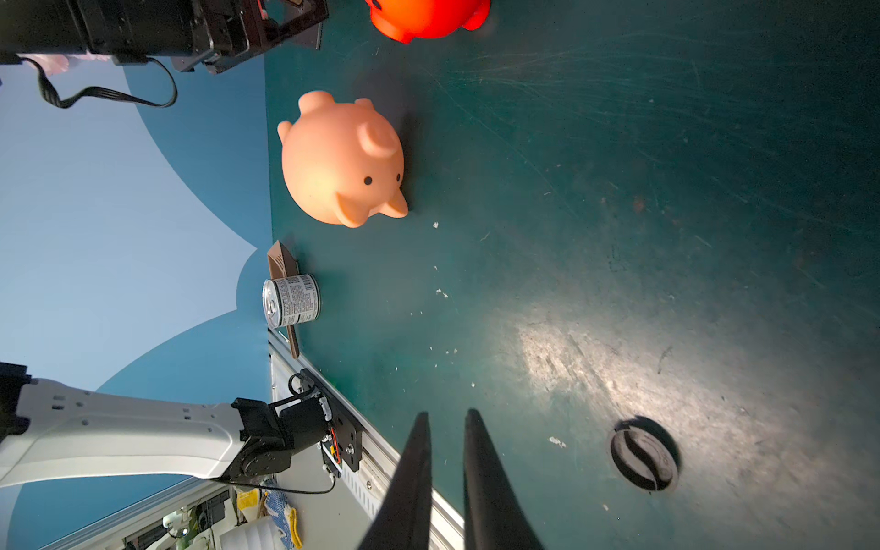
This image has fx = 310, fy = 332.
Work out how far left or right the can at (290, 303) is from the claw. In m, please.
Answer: Left 0.226 m
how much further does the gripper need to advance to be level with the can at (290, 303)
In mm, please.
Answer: Roughly 327 mm
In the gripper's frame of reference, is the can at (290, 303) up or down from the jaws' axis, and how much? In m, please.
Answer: Down 0.171 m
